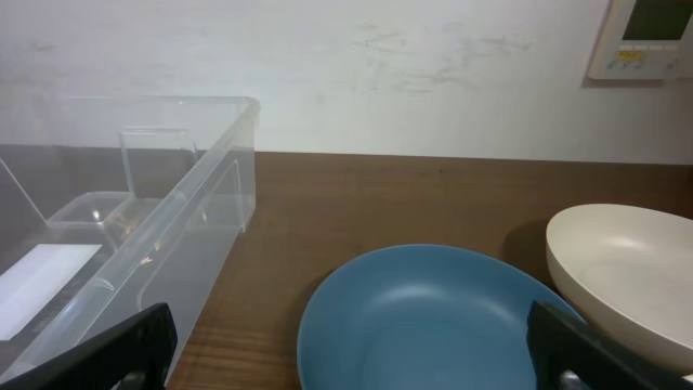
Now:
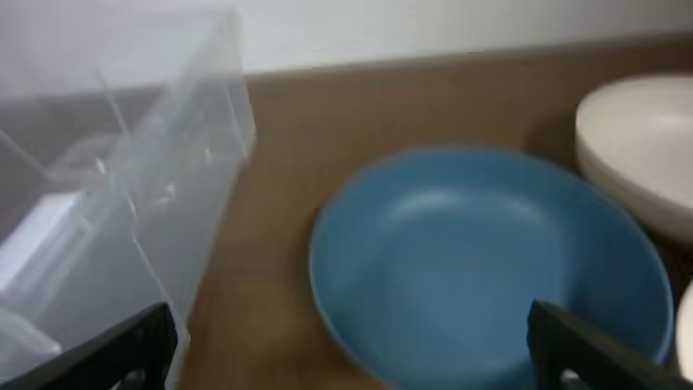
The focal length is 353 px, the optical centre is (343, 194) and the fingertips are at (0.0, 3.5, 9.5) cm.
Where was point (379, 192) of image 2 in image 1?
[369, 277]
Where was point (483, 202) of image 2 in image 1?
[463, 300]
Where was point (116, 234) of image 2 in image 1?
[127, 295]
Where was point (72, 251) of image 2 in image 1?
[92, 311]
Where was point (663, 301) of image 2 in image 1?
out of view
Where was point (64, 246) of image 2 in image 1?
[84, 306]
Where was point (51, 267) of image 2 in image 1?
[68, 325]
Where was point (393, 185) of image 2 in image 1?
[383, 273]
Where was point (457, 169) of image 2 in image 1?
[442, 266]
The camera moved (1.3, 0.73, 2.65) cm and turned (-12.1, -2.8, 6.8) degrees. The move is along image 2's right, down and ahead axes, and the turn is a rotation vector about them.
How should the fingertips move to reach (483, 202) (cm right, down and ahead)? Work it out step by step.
Match in image 1: (463, 300)
Lens distortion: small
Corrected for the turn = (463, 300) rotated by (12.1, 2.8, -6.8) degrees = (485, 208)
Parallax in y = 208 - 202 = 6 px, too small to triangulate
Depth by eye: about 29.2 cm
Right of the camera = (x - centre x) * depth / focal length = (483 - 343) * 29.2 / 353 = 11.6 cm
Down from the camera = (y - centre y) * depth / focal length = (202 - 194) * 29.2 / 353 = 0.7 cm
From the fingertips = (right, down, depth) - fingertips = (11.6, 0.7, 29.2) - (0.0, 3.5, 9.5) = (11.6, -2.8, 19.7) cm
Would closing now pinch that exact spot? no
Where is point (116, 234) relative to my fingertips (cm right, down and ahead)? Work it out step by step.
Match in image 1: (127, 295)
Lens distortion: small
Corrected for the turn = (127, 295) rotated by (12.1, 2.8, -6.8) degrees = (167, 238)
Parallax in x = 167 - 116 = 51 px
Pixels from centre = 167 - 343 = -176 px
Depth = (focal length * move right - pixels from centre * move ahead) / parallax = (353 * 1.3 - (-176) * 2.65) / 51 = (458.9 - (-466.4)) / 51 = 925.3 / 51 = 18.1 cm
Right of the camera: about -11.8 cm
Down from the camera: about 2.1 cm
From the fingertips = (right, down, depth) - fingertips = (-11.8, 2.1, 18.1) - (0.0, 3.5, 9.5) = (-11.8, -1.4, 8.6) cm
Would closing now pinch that exact spot? no
